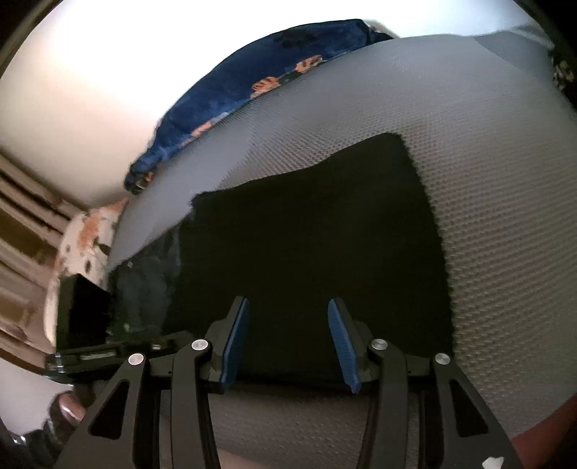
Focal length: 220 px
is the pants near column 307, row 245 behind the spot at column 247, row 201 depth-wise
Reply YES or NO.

NO

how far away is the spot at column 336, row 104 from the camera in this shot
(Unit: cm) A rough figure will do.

Looks like 25 cm.

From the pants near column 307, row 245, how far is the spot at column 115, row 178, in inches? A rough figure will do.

Somewhere around 37 in.

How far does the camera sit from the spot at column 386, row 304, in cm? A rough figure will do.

Approximately 13 cm.

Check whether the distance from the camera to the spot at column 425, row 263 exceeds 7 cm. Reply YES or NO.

YES

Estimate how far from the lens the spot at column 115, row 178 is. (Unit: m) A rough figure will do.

Roughly 0.69 m.

